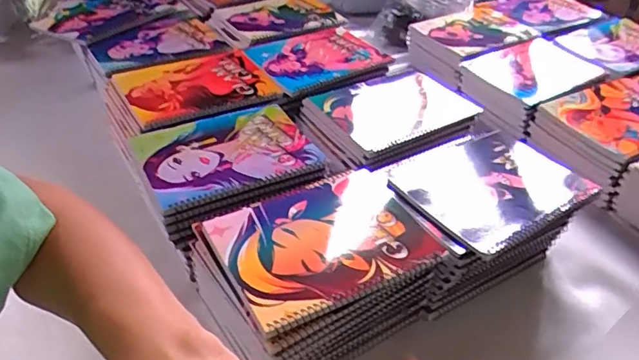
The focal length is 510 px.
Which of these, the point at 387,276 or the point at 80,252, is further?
the point at 387,276

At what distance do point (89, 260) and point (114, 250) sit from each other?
0.052 ft

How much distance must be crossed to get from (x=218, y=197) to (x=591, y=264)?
45.0cm

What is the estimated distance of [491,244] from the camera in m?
0.509

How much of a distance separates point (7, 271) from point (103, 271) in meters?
0.050

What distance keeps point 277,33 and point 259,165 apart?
345 millimetres

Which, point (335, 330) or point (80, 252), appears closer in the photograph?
point (80, 252)

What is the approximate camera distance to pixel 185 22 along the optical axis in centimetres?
85.5

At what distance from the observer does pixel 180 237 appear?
0.539m

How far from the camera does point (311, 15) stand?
2.997 feet

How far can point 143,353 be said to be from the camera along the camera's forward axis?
0.247 metres

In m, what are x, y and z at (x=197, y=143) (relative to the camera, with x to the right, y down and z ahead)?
(-0.146, -0.043, 0.611)

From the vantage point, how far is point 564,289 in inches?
23.67

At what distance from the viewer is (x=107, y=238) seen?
1.016 feet

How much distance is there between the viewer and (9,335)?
0.507 meters

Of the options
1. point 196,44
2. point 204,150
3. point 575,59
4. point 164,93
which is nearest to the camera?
point 204,150

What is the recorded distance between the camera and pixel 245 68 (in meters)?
0.763

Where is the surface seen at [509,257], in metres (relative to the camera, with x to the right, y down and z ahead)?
(0.215, 0.088, 0.578)

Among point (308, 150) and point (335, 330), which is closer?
point (335, 330)

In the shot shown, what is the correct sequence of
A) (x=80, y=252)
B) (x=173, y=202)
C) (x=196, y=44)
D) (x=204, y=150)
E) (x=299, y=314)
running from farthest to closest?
(x=196, y=44), (x=204, y=150), (x=173, y=202), (x=299, y=314), (x=80, y=252)

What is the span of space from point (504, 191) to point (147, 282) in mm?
418

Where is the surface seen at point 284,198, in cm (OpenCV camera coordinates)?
(-3.8, 2.0, 55.4)

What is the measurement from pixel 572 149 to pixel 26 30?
1.010 m
